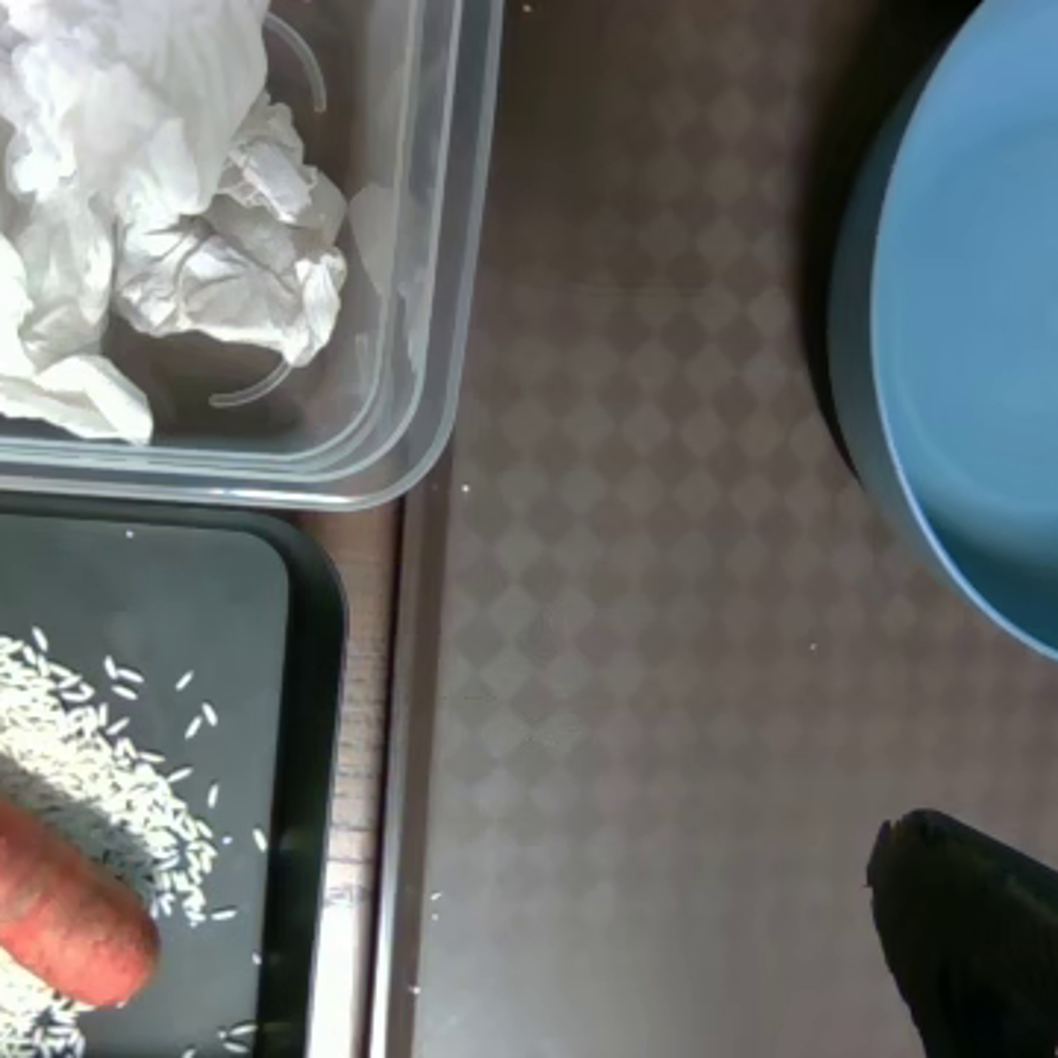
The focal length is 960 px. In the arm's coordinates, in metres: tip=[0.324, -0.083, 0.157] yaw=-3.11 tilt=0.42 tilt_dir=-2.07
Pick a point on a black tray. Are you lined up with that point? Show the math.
Black tray: pixel (183, 589)
Where the gripper would land: (274, 598)
Error right in the image ≈ -0.023 m
Error up in the image ≈ 0.003 m
Image right, in the arm's axes = (cos(yaw), sin(yaw)) = (cos(-3.11), sin(-3.11)) = (-1.000, -0.032)
Image up, in the arm's axes = (-sin(yaw), cos(yaw)) = (0.032, -1.000)
Move = error right * image right + error up * image up = -0.023 * (-1.000, -0.032) + 0.003 * (0.032, -1.000) = (0.023, -0.002) m
New position = tip + move = (0.324, -0.083) + (0.023, -0.002) = (0.347, -0.085) m
Distance to move = sqrt(0.023^2 + (-0.002)^2) = 0.023 m
Lined up (within 0.02 m)? 0.023 >= 0.02, so no
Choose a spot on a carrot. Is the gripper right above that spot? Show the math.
Carrot: pixel (66, 915)
Where the gripper would land: (274, 598)
Error right in the image ≈ -0.051 m
Error up in the image ≈ -0.070 m
Image right, in the arm's axes = (cos(yaw), sin(yaw)) = (cos(-3.11), sin(-3.11)) = (-1.000, -0.032)
Image up, in the arm's axes = (-sin(yaw), cos(yaw)) = (0.032, -1.000)
Move = error right * image right + error up * image up = -0.051 * (-1.000, -0.032) + (-0.070) * (0.032, -1.000) = (0.049, 0.072) m
New position = tip + move = (0.324, -0.083) + (0.049, 0.072) = (0.373, -0.011) m
Distance to move = sqrt(0.049^2 + 0.072^2) = 0.087 m
Lined up (within 0.02 m)? 0.087 >= 0.02, so no
